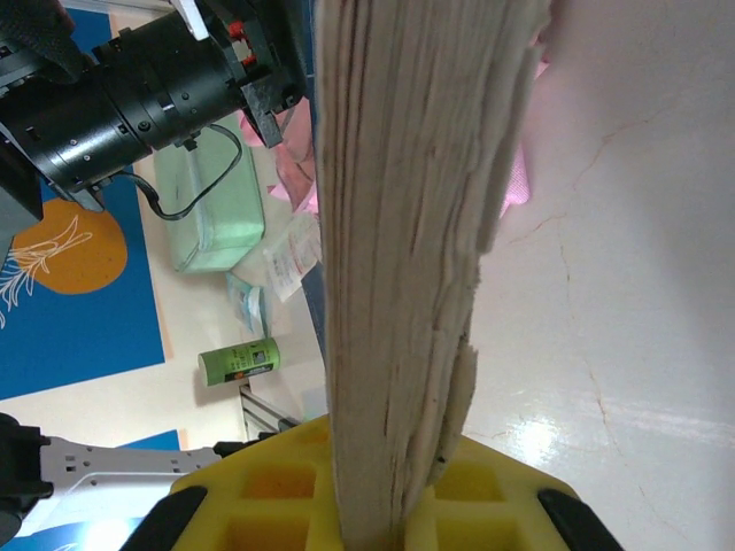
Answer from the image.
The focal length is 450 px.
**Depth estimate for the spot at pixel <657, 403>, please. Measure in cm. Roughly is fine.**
I'd estimate 22 cm.

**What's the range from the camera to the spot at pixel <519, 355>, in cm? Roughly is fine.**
29 cm.

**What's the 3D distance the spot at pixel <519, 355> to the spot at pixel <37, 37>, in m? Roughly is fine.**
Around 0.30 m.

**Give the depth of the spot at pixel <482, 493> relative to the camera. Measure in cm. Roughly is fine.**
Looks like 6 cm.

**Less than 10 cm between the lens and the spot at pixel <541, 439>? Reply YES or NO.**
NO

